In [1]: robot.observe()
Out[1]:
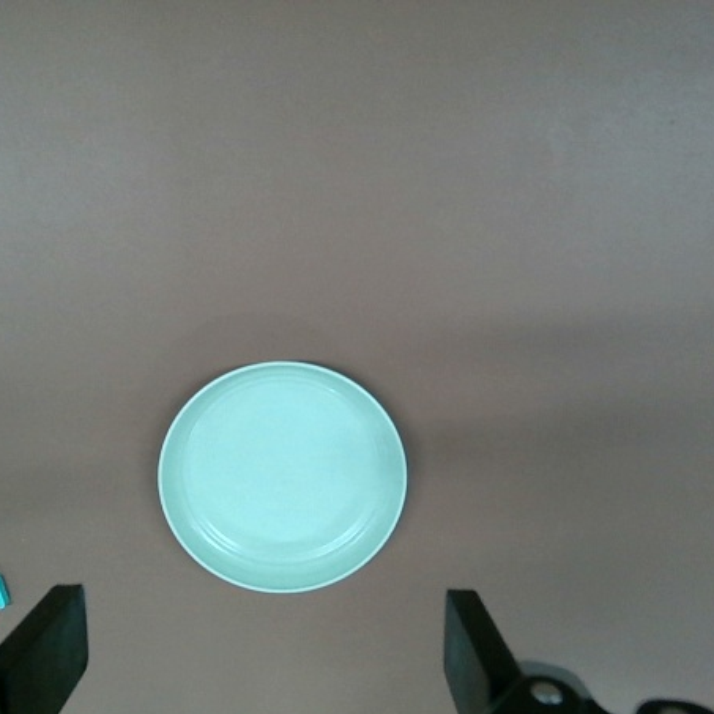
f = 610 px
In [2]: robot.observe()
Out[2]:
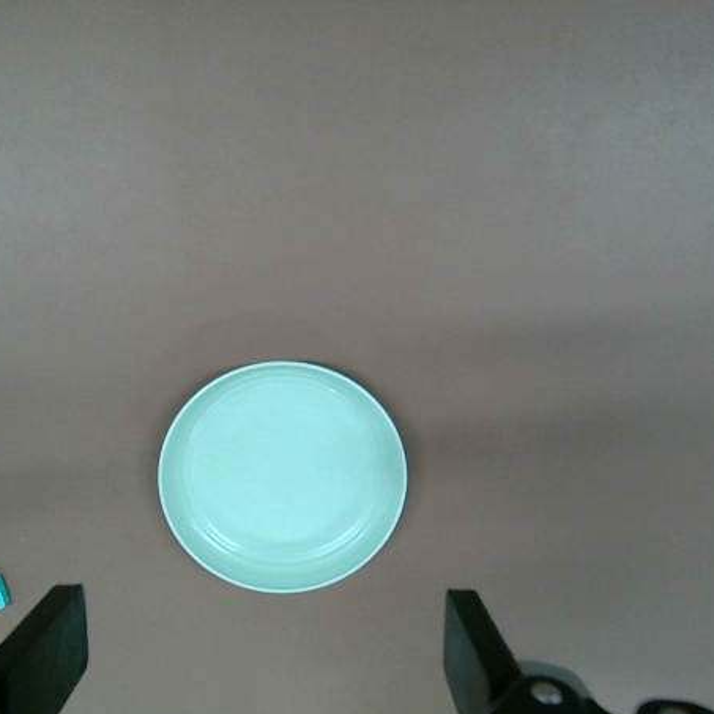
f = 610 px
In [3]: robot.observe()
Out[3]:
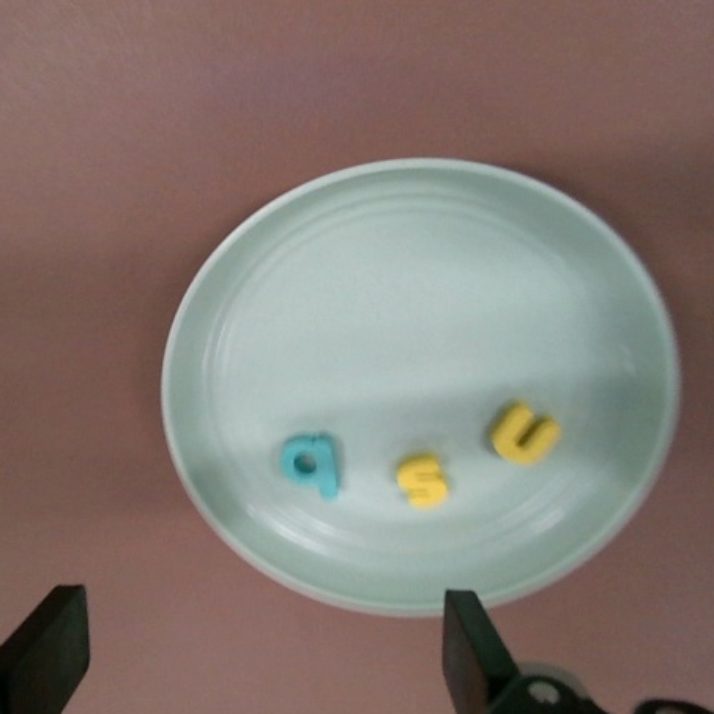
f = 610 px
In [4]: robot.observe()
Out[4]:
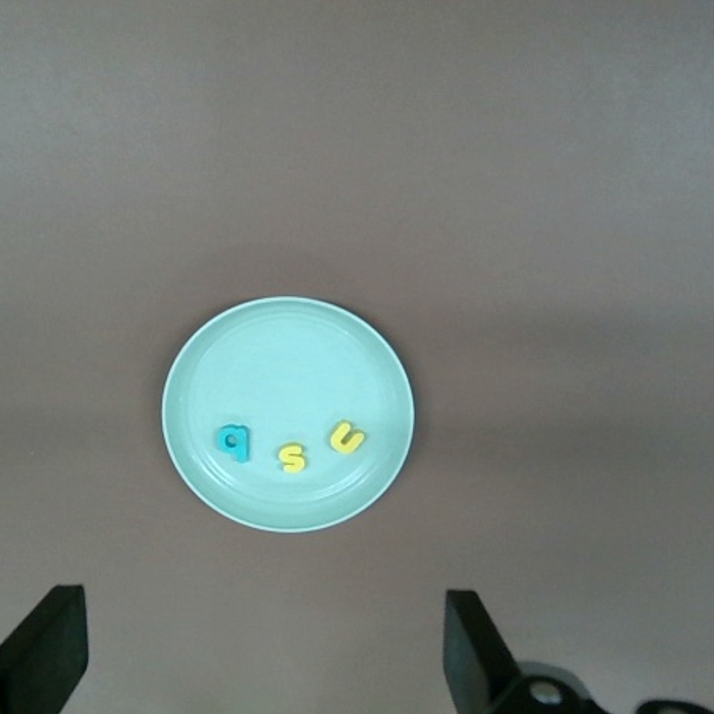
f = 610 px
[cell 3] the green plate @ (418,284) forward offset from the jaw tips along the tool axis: 9 centimeters
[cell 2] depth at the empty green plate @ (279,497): 52 centimeters
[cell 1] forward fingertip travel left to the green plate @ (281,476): 34 centimeters
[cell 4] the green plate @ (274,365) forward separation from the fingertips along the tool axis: 33 centimeters
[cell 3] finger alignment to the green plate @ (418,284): right by 5 centimeters; up by 9 centimeters
